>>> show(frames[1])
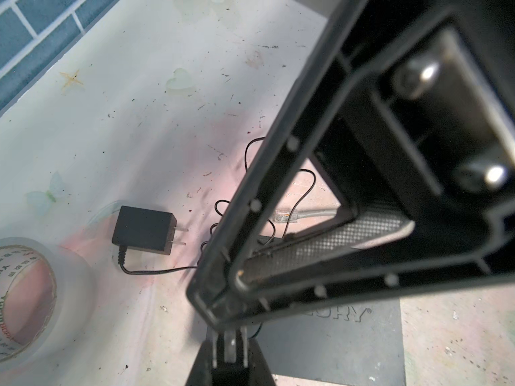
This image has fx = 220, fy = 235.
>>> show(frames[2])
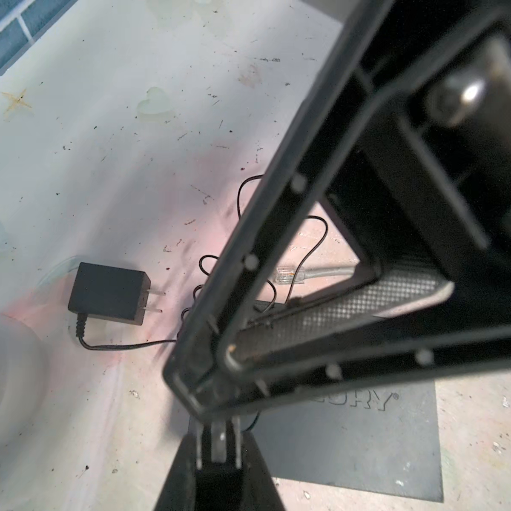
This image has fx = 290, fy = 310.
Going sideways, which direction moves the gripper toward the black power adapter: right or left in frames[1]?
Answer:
Left
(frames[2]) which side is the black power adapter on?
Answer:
Left
